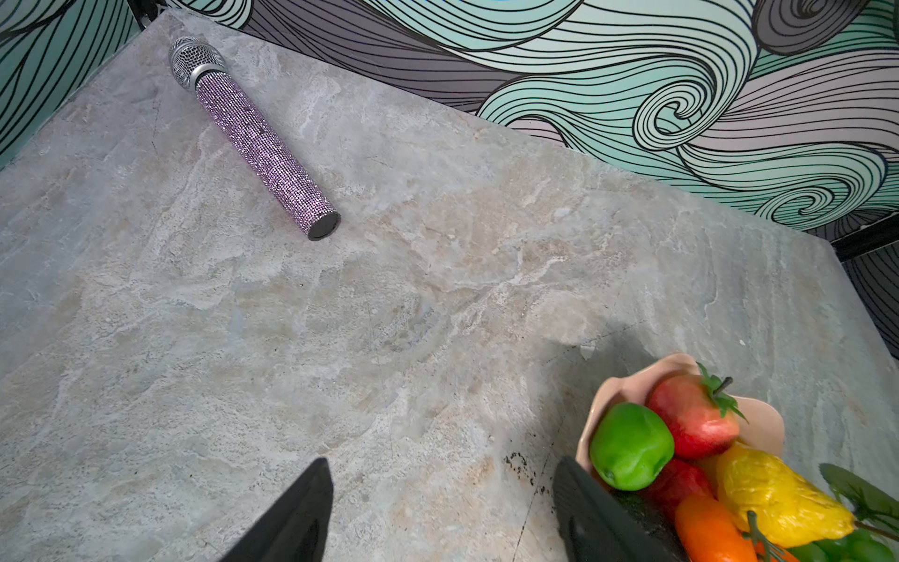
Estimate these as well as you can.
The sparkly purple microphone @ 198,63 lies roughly 41 centimeters from the fingertips.
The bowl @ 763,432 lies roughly 36 centimeters from the fingertips.
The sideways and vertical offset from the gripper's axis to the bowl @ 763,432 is 29 centimeters right and 15 centimeters down.
